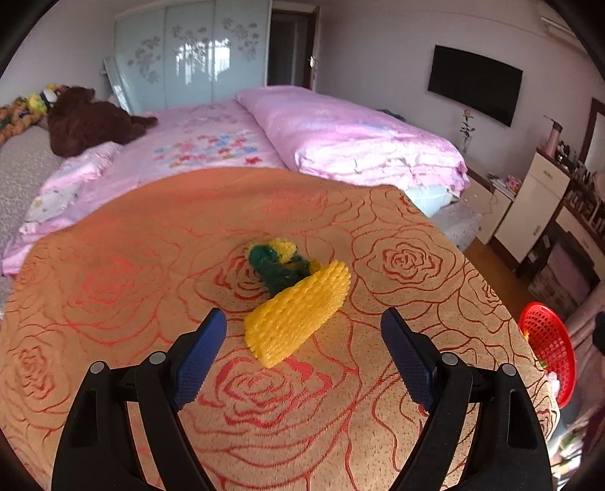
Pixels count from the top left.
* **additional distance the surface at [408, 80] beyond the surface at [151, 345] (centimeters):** 162.6
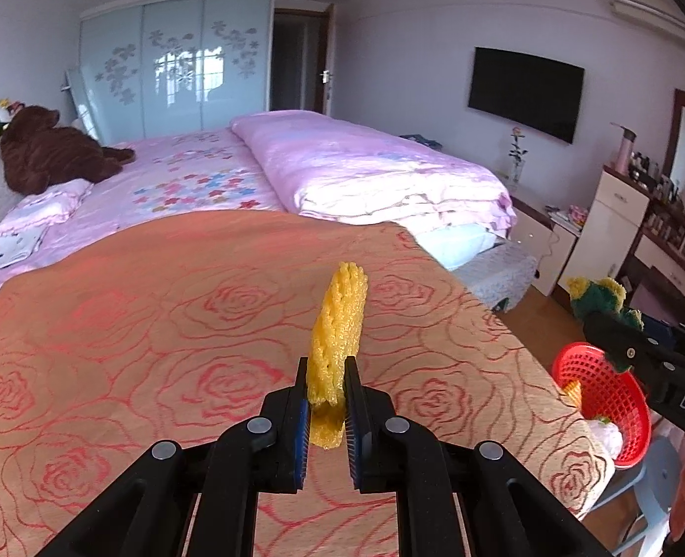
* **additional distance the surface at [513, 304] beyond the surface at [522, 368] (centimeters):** 96.8
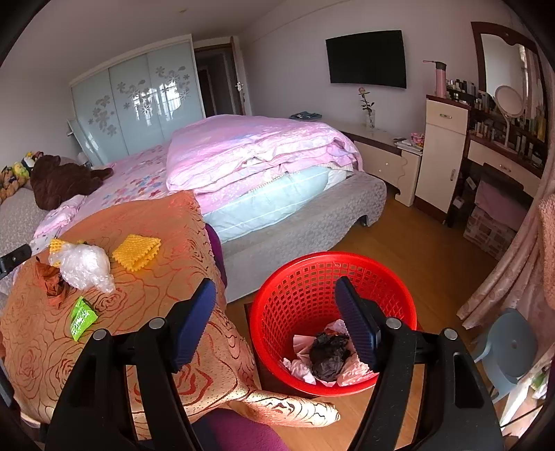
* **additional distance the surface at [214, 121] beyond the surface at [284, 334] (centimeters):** 130.8
